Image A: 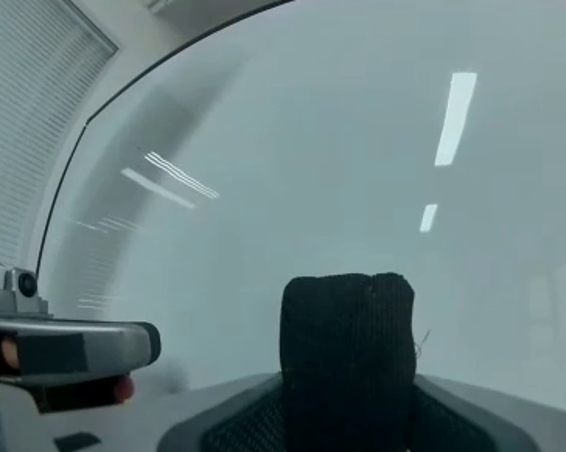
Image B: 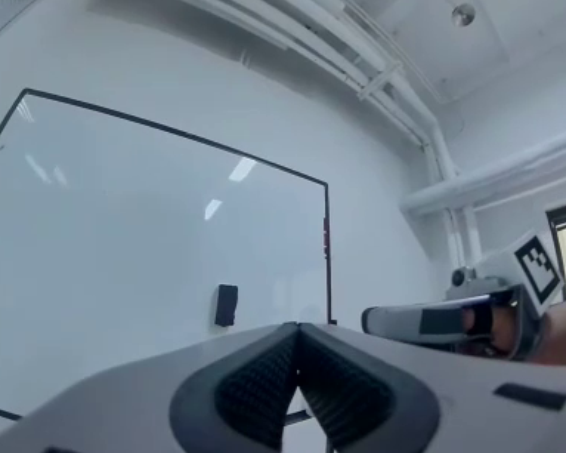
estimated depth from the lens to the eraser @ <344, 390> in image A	7.3 cm.
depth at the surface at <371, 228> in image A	14.0 cm.
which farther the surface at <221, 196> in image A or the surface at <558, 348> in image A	The surface at <221, 196> in image A.
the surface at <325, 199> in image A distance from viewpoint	15.9 cm.
